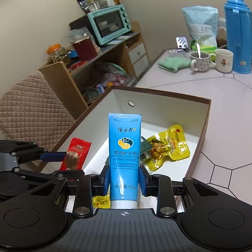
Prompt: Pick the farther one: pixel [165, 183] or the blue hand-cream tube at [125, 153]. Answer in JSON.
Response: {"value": "blue hand-cream tube at [125, 153]"}

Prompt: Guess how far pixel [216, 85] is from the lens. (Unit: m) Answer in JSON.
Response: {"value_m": 0.426}

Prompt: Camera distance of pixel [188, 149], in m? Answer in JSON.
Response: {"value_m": 0.295}

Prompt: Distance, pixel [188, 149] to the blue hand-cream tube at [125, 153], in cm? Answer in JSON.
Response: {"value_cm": 22.6}

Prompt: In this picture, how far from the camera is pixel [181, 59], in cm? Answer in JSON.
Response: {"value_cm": 55.3}

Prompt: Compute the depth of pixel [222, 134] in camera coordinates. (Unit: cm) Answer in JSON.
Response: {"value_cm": 30.0}

